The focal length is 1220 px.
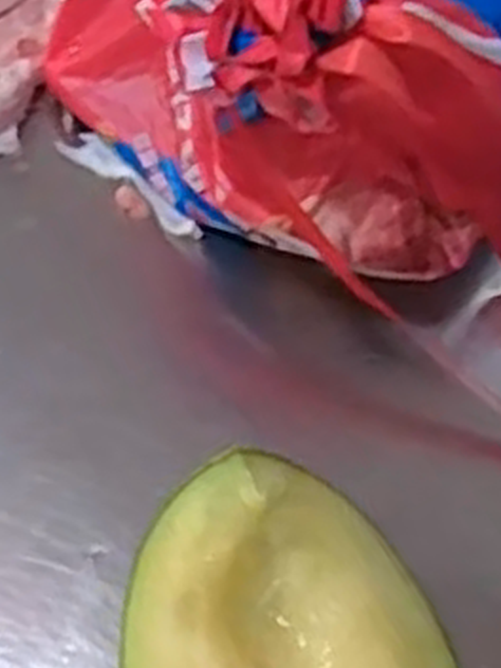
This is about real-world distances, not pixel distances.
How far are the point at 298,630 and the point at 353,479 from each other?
8.8 centimetres

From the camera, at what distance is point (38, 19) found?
1.676ft

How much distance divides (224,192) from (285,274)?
0.053 m

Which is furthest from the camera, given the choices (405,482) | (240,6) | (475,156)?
(405,482)

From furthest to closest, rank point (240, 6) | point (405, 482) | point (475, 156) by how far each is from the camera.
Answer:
point (405, 482), point (475, 156), point (240, 6)

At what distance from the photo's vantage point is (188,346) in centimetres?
46.6

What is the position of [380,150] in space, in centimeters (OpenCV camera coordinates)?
(4.3, -6.0, 40.4)

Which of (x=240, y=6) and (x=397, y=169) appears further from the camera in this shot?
(x=397, y=169)

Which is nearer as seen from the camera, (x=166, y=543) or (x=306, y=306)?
(x=166, y=543)

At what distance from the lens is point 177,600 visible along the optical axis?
0.372 meters

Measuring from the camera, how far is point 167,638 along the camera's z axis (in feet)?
1.215

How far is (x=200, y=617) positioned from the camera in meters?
0.370

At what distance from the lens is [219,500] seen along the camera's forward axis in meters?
0.370

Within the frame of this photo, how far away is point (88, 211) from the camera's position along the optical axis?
48.2 centimetres

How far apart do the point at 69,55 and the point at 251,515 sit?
21.5 centimetres

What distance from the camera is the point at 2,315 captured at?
46.2 cm

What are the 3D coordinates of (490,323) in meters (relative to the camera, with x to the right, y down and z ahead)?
(0.092, -0.004, 0.480)

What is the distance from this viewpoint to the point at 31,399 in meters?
0.449

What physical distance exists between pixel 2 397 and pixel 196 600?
0.122m

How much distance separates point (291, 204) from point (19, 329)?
11.6cm

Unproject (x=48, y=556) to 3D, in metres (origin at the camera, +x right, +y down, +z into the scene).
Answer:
(-0.070, 0.077, 0.423)

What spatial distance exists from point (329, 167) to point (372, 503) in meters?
0.122

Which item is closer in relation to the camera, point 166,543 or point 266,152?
point 166,543
